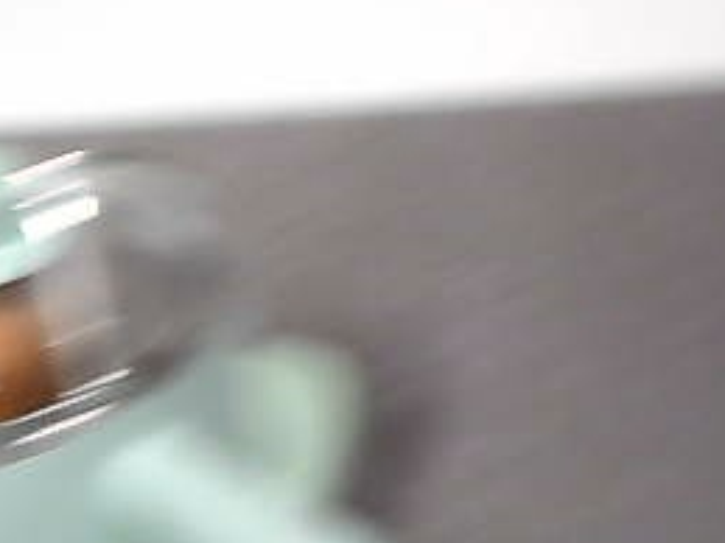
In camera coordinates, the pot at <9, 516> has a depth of 34.8 centimeters.
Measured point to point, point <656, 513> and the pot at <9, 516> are 24.6 centimeters apart.
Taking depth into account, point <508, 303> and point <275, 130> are 24.2 centimeters apart.
